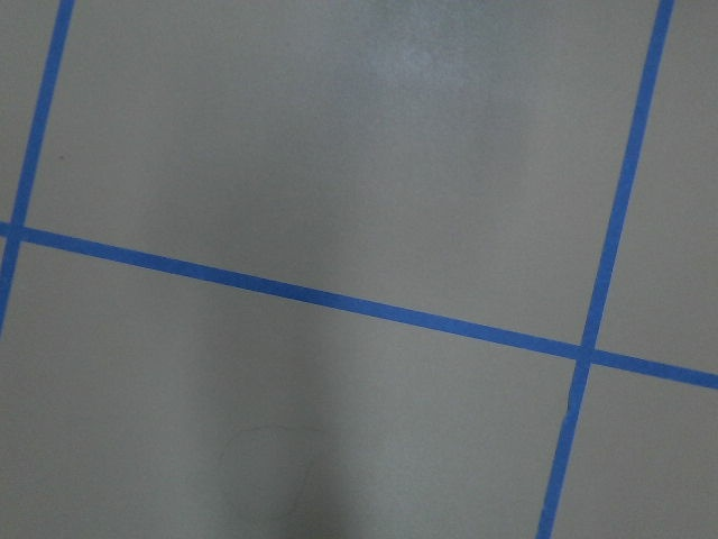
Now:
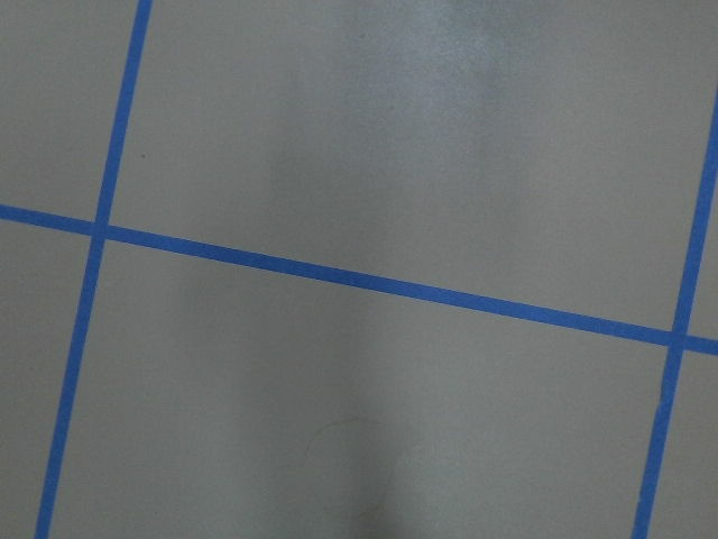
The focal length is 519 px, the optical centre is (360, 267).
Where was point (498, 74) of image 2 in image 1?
[422, 88]
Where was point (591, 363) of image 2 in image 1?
[503, 374]
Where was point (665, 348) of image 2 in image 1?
[574, 362]
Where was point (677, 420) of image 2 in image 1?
[582, 431]
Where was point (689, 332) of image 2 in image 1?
[596, 347]
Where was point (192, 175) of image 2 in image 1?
[112, 178]
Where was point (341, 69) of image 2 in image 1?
[266, 76]
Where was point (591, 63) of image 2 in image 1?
[513, 80]
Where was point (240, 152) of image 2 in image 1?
[162, 156]
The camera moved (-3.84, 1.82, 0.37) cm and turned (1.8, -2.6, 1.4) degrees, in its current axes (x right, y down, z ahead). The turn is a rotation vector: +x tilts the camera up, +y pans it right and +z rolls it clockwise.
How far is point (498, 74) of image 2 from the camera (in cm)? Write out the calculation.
In image 1: (422, 88)
Lens distortion: small
With the camera's turn undone = (422, 88) rotated by (-1.8, 2.6, -1.4) degrees = (441, 103)
Parallax in x = 441 - 498 = -57 px
Pixels from centre = 441 - 360 = 81 px
Depth = (focal length * move right - pixels from centre * move ahead) / parallax = (519 * (-3.84) - 81 * 0.37) / (-57) = (-1992.96 - 29.97) / (-57) = -2022.93 / (-57) = 35.5 cm
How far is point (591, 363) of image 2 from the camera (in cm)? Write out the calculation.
In image 1: (503, 374)
Lens distortion: small
With the camera's turn undone = (503, 374) rotated by (-1.8, 2.6, -1.4) degrees = (533, 389)
Parallax in x = 533 - 591 = -58 px
Pixels from centre = 533 - 360 = 173 px
Depth = (focal length * move right - pixels from centre * move ahead) / parallax = (519 * (-3.84) - 173 * 0.37) / (-58) = (-1992.96 - 64.01) / (-58) = -2056.97 / (-58) = 35.5 cm
